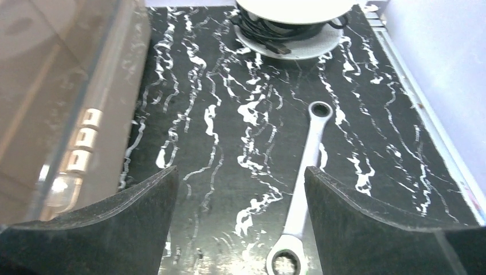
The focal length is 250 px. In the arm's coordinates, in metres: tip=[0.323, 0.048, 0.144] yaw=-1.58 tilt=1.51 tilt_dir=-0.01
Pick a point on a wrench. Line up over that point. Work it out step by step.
Wrench: at (287, 246)
Spot straight below the gripper: (238, 232)
Offset right in the image ≈ 0.047 m
Offset up in the image ≈ -0.017 m
Image right, in the arm's axes = (cos(yaw), sin(yaw)) = (cos(-1.58), sin(-1.58)) = (-0.009, -1.000)
Image up, in the arm's axes = (-sin(yaw), cos(yaw)) = (1.000, -0.009)
Move = offset right · image right + offset up · image up = 0.047 · (-0.009, -1.000) + (-0.017) · (1.000, -0.009) = (-0.017, -0.047) m
Goal = tip + move = (0.323, 0.048) + (-0.017, -0.047) = (0.306, 0.001) m
Distance to move = √((-0.017)² + (-0.047)²) = 0.050 m
Lined up before moving (within 0.02 m)? 0.050 ≥ 0.02, so no
